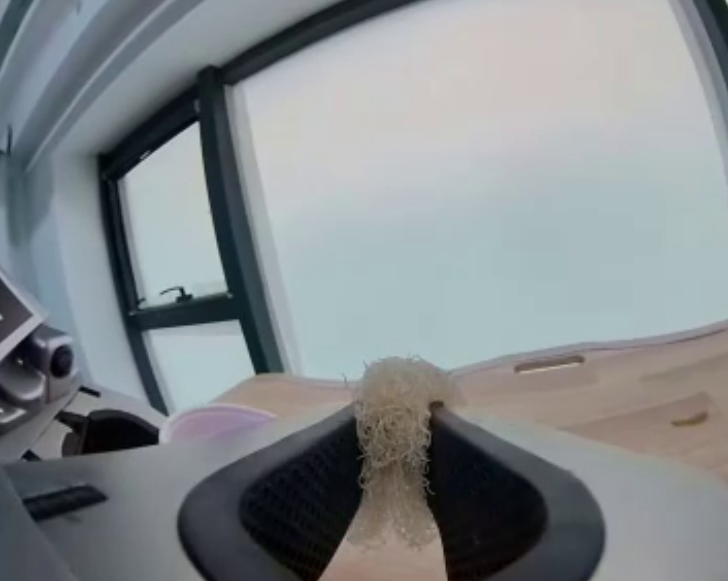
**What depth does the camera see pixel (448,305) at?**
89.6 centimeters or so.

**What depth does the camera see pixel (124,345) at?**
139.1 centimeters or so.

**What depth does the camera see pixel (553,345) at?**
80.8 centimeters or so.

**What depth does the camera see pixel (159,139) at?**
110.3 centimeters or so.

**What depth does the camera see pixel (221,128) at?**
97.5 centimeters or so.

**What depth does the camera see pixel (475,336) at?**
88.9 centimeters or so.

